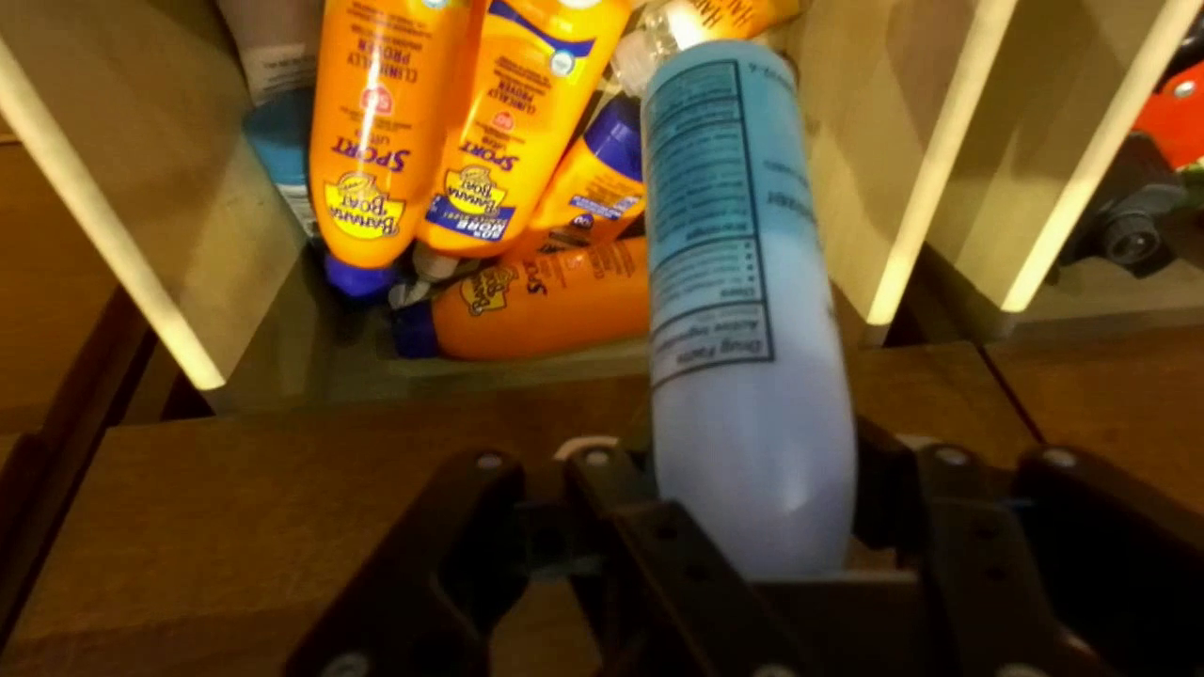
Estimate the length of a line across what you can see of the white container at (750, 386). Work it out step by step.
Physical size ≈ 3.6 cm
Edge pixels: (652, 315), (832, 307)
Apparent size = √((832 - 652)² + (315 - 307)²) = 180 px
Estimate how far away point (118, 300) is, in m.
0.321
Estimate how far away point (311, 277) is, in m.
0.390
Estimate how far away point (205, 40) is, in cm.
30.2
